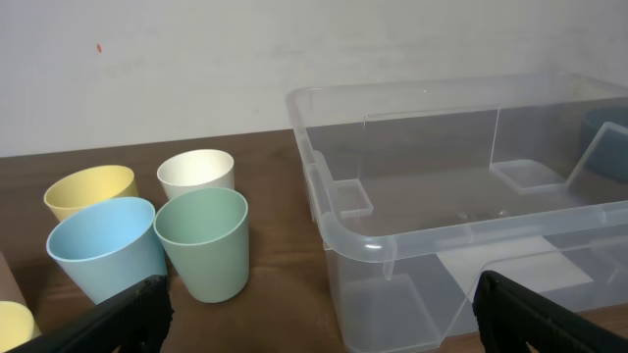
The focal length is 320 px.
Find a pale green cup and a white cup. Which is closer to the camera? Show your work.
Pale green cup: pixel (201, 220), depth ≈ 30.8 cm
White cup: pixel (199, 170), depth ≈ 36.5 cm
Depths: 30.8 < 36.5
Closer: pale green cup
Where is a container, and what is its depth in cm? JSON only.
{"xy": [458, 190], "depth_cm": 42.3}
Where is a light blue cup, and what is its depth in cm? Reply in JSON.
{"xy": [103, 245], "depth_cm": 28.7}
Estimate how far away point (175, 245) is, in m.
0.236
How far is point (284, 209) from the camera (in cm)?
40.7
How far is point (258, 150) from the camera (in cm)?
55.1
